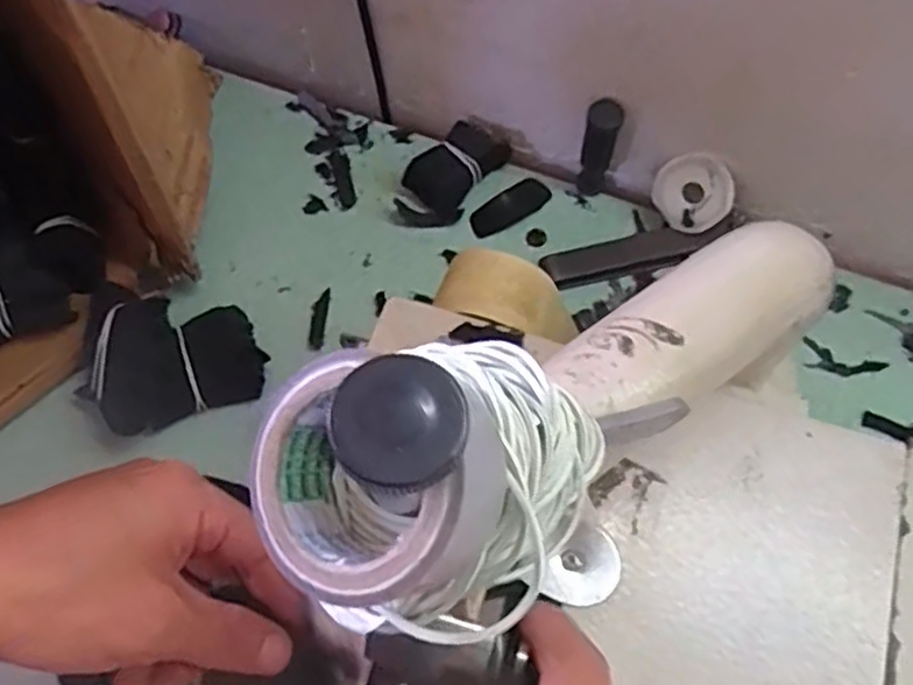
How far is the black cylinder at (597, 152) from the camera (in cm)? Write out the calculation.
Endpoints: (609, 97), (592, 196)
Real span ≈ 7.1 cm
Apparent span = sqrt((609 - 592)^2 + (196 - 97)^2) = 100 px
Focal length ≈ 760 px
Depth = focal length * real span / apparent span = 760 * 7.1 / 100 = 54.0 cm
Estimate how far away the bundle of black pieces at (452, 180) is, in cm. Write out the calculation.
Endpoints: (485, 129), (404, 223)
Real span ≈ 9.1 cm
Apparent span = sqrt((485 - 404)^2 + (223 - 129)^2) = 124 px
Depth = focal length * real span / apparent span = 760 * 9.1 / 124 = 55.8 cm
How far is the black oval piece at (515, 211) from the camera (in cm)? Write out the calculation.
Endpoints: (472, 230), (547, 187)
Real span ≈ 6.4 cm
Apparent span = sqrt((547 - 472)^2 + (230 - 187)^2) = 86 px
Depth = focal length * real span / apparent span = 760 * 6.4 / 86 = 56.6 cm
